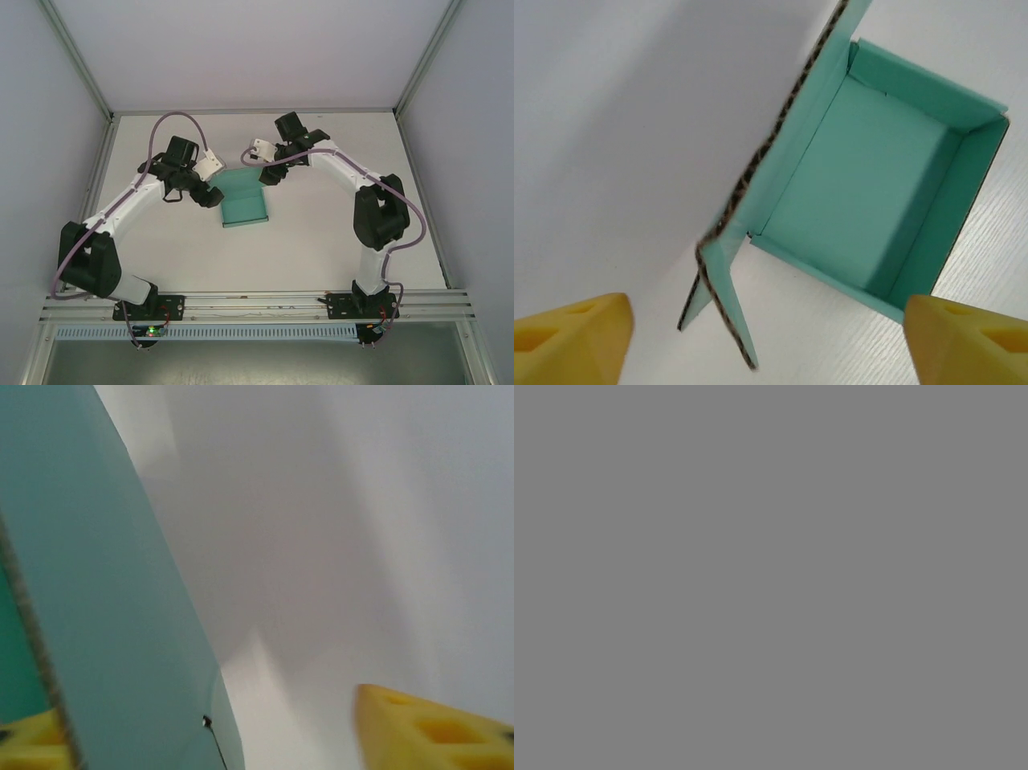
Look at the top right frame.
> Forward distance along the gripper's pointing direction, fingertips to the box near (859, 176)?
15.1 cm.
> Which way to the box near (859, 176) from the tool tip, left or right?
Right.
